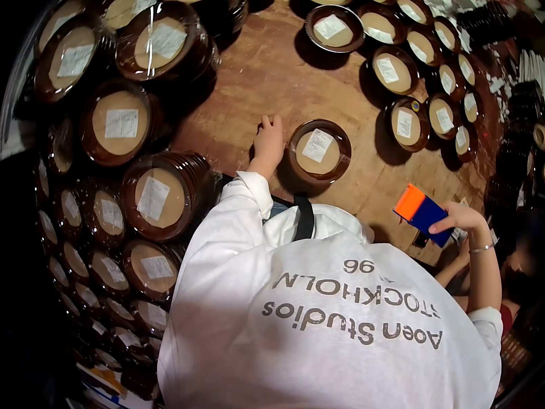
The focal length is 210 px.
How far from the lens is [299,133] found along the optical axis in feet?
1.373

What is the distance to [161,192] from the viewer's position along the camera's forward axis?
0.337 meters

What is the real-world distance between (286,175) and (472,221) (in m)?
0.433

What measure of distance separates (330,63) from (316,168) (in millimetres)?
295

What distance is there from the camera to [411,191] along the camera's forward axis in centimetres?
30.2

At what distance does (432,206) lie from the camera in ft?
0.958

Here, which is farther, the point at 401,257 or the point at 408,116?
the point at 408,116

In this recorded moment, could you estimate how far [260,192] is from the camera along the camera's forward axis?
14.48 inches

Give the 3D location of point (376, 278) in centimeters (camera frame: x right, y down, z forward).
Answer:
(12.1, 8.8, 21.3)

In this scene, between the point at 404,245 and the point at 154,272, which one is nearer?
the point at 154,272

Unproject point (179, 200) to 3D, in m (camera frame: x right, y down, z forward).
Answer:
(-0.164, -0.006, 0.341)

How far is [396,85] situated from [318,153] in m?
0.291

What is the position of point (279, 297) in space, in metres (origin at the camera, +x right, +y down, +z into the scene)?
(0.006, 0.098, 0.206)

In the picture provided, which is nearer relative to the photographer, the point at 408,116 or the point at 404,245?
the point at 408,116

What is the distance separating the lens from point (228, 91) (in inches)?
18.01

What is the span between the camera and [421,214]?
299 millimetres

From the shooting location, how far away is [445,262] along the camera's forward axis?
0.662 m

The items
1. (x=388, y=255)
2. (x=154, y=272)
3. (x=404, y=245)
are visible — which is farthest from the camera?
(x=404, y=245)

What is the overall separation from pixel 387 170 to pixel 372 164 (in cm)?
5.5

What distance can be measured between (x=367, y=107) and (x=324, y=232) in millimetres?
364

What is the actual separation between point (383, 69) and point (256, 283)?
56.4 centimetres

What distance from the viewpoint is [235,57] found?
0.426 meters

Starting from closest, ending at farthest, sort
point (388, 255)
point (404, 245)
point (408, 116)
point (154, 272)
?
1. point (388, 255)
2. point (154, 272)
3. point (408, 116)
4. point (404, 245)
